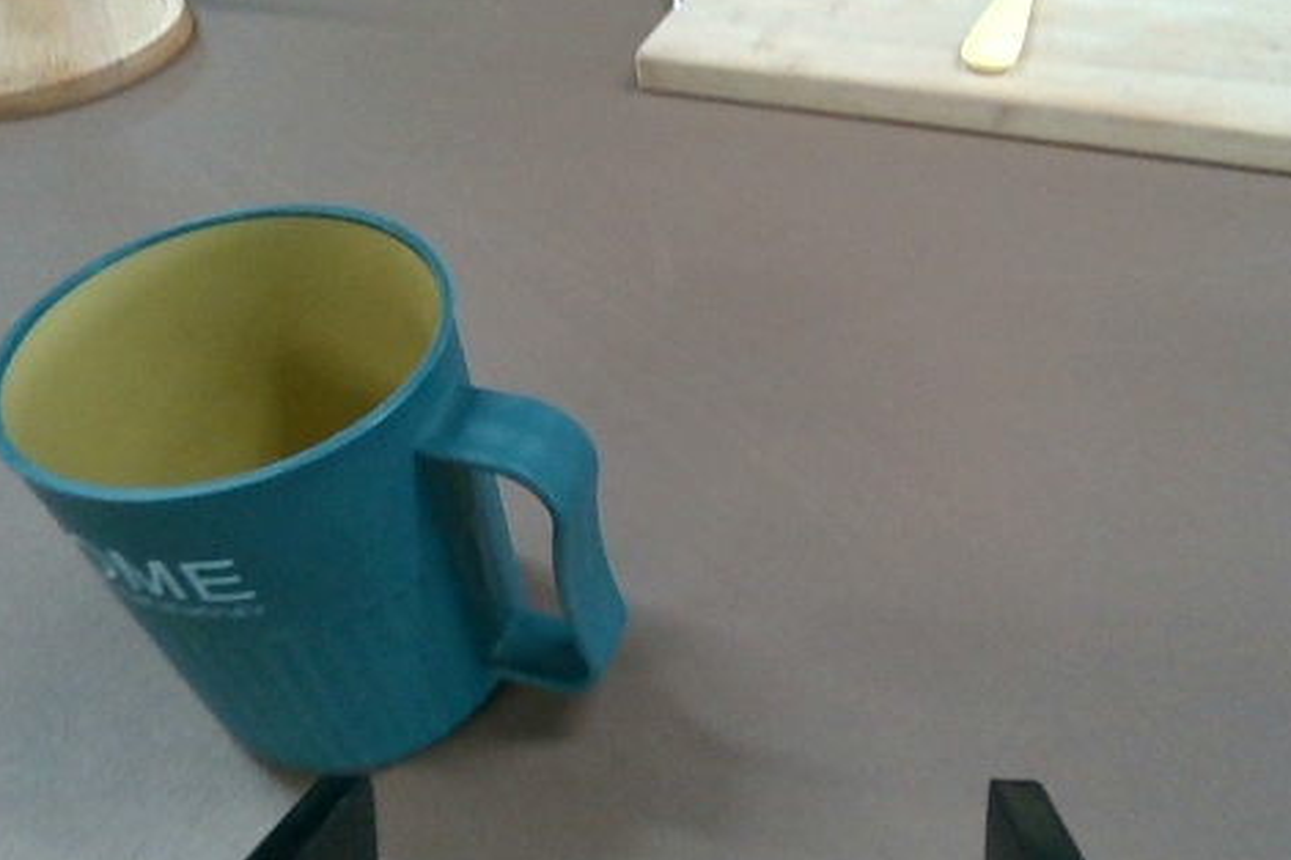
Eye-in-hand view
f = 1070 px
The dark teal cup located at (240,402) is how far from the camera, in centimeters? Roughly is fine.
Roughly 24 cm
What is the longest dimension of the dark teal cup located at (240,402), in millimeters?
Roughly 120 mm
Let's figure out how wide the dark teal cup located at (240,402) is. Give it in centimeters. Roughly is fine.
Roughly 8 cm
